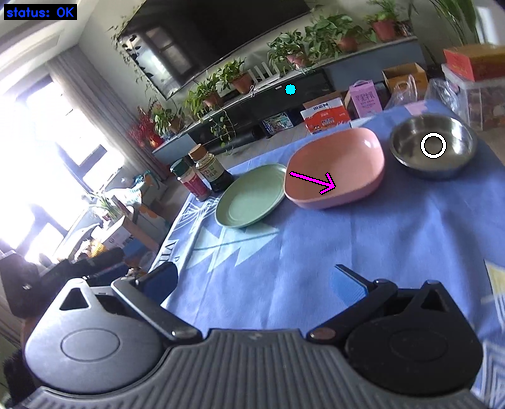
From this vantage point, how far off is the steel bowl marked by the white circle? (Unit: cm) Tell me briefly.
Depth: 20.9 centimeters.
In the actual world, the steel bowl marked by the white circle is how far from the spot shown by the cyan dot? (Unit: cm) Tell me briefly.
129.0 centimeters
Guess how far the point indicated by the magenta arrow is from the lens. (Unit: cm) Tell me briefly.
Approximately 26.7 centimeters.
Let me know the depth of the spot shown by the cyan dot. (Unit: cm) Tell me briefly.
Approximately 131.4 centimeters.
